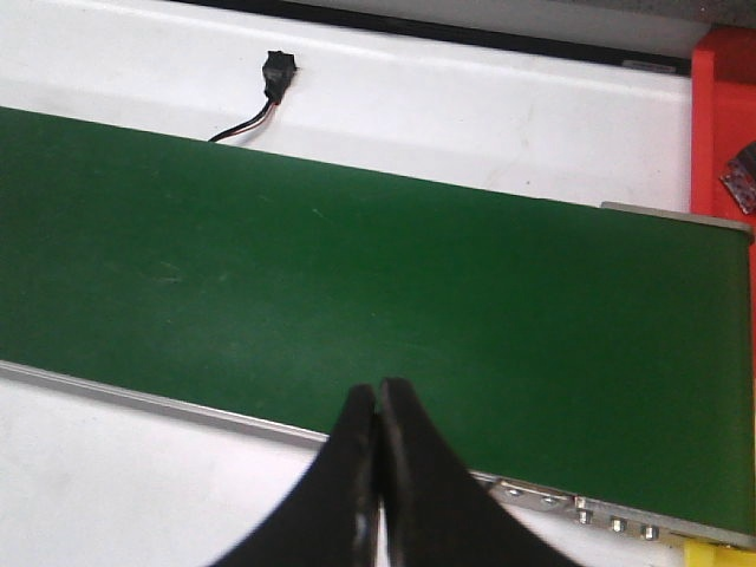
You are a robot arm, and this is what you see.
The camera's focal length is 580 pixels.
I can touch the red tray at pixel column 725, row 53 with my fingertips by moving 23.8 centimeters to the right, 6.9 centimeters up and 33.8 centimeters forward.
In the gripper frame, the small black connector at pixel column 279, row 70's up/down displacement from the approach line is 5.8 centimeters up.
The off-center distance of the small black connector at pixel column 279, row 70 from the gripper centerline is 7.7 centimeters to the left.
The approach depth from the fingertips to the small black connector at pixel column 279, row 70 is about 36.4 centimeters.
